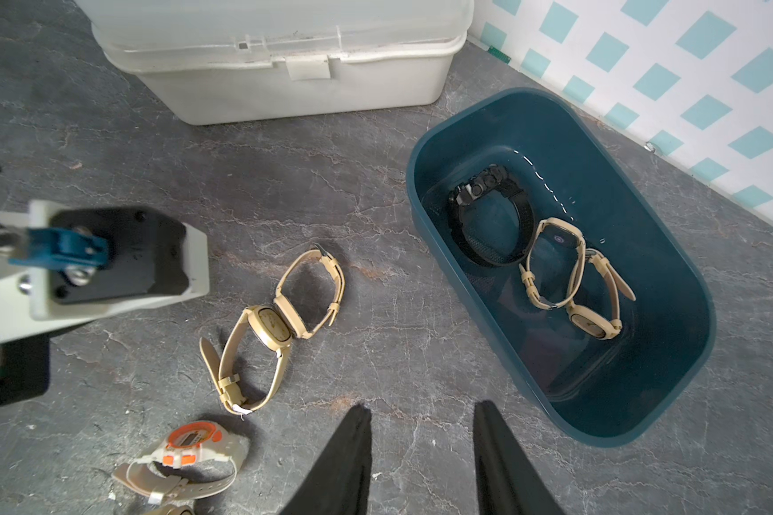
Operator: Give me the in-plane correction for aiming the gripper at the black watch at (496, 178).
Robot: 6.2 centimetres to the right and 3.2 centimetres up, then it's aligned.
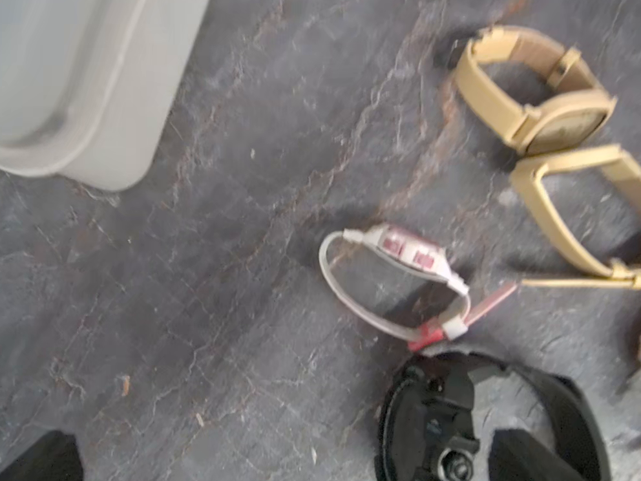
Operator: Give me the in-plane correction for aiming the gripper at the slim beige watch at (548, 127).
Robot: 11.3 centimetres to the right and 3.7 centimetres up, then it's aligned.
